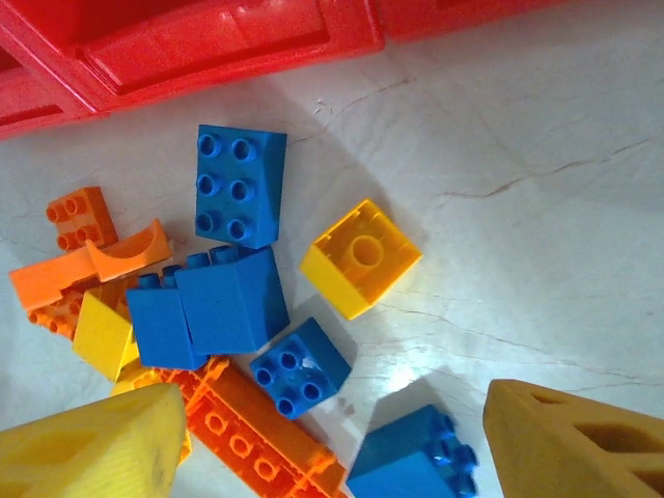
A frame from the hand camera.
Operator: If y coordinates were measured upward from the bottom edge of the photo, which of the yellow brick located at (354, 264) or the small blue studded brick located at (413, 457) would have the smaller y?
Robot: the small blue studded brick
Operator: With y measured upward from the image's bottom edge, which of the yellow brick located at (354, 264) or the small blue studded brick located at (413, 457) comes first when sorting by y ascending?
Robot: the small blue studded brick
